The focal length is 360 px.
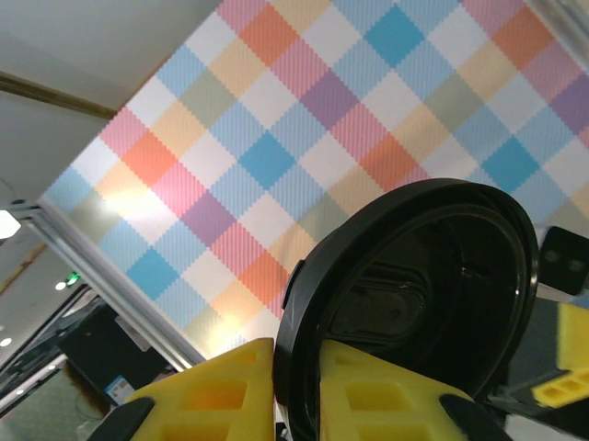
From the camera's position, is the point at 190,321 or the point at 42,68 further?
the point at 42,68

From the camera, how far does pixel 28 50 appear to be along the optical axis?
1841 mm

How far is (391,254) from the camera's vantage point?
0.117 meters

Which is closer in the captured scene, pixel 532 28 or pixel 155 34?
pixel 532 28

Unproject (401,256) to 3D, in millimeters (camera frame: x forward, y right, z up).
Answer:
(119, 37, -12)

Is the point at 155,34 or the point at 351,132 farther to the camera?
the point at 155,34

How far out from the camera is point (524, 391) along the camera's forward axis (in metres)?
0.195

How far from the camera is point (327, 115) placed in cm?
73.3

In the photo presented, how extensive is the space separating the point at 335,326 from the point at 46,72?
2.545m

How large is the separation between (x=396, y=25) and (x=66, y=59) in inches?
82.86

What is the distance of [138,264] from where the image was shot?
0.787m

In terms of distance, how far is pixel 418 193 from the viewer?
0.087m

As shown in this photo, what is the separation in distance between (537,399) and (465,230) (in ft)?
0.492

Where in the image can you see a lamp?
(7, 223)

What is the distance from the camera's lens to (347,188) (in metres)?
0.748

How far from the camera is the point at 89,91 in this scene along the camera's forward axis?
2.466 m

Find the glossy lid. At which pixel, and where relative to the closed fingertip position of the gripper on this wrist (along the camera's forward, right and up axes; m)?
[414, 294], offset (0.033, 0.042, 0.010)

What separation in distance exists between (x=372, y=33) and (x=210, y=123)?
37.0cm

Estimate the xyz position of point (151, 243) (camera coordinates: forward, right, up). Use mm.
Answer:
(781, -301, -48)
